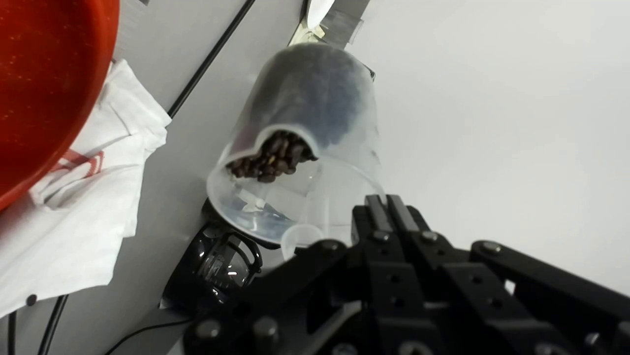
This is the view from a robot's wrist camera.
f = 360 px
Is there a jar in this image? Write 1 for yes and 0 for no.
1

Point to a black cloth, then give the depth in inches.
no black cloth in this image

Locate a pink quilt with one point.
not in the image

